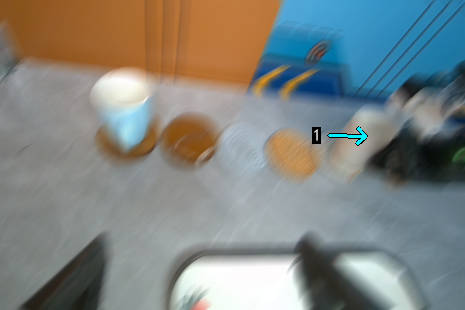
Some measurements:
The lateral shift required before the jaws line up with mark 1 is 291 millimeters to the right.
